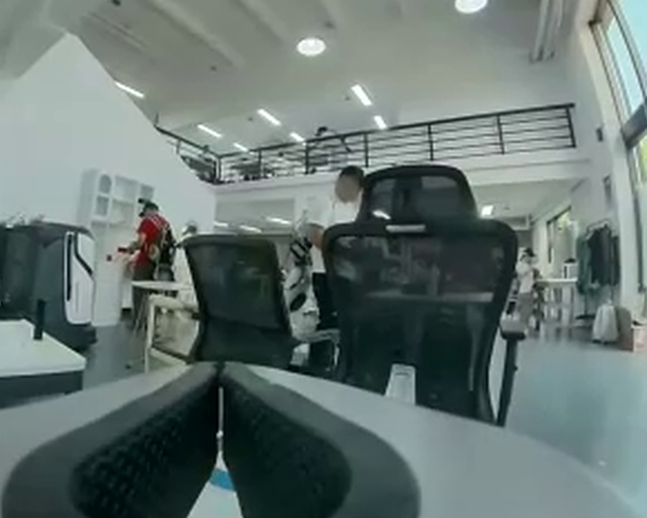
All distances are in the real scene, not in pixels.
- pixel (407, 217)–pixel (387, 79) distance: 6.06 meters.
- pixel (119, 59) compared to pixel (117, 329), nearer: Pixel (117, 329).
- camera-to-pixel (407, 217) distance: 0.86 meters.
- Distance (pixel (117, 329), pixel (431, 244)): 3.58 meters.
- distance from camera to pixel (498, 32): 5.10 meters.
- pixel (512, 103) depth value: 5.39 meters.
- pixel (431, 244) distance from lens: 0.89 meters.
